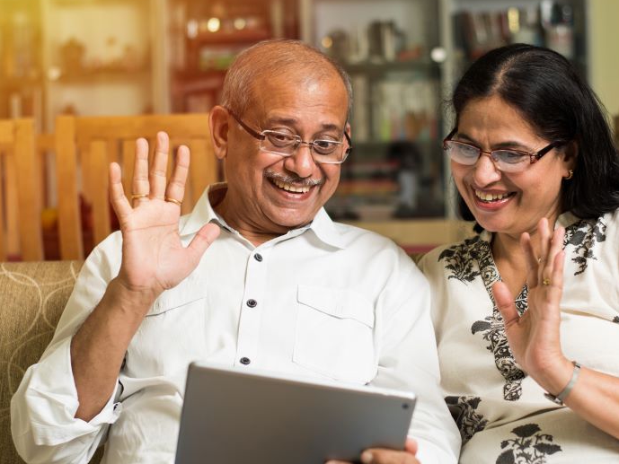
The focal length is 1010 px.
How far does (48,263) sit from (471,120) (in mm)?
833

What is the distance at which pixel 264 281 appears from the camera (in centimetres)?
162

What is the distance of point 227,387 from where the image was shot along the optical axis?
1172 mm

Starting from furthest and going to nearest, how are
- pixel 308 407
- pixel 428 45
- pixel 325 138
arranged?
pixel 428 45 → pixel 325 138 → pixel 308 407

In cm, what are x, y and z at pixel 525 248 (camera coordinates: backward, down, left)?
(-146, 2, -31)

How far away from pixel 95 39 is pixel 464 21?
175cm

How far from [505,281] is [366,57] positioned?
122 inches

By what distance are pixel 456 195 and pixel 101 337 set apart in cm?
70

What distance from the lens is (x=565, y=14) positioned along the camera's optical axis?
175 inches

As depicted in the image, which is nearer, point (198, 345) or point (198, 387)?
point (198, 387)

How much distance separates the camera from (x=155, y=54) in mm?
4622

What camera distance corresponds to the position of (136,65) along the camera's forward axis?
474 cm

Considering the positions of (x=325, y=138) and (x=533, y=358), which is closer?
(x=533, y=358)

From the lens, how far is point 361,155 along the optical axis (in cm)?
456

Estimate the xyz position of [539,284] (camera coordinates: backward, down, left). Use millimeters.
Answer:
(-1386, 73, -319)

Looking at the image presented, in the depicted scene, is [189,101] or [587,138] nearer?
[587,138]

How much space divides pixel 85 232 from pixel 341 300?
1.37 meters

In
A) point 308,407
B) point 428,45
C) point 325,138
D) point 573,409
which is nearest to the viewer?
point 308,407

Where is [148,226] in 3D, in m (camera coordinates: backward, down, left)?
(-1.43, -0.01, 0.23)

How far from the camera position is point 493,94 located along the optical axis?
1.58 m

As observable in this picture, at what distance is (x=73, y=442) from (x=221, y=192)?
1.71 feet

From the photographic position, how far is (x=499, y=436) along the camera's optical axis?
59.6 inches

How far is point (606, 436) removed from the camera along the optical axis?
4.76 feet
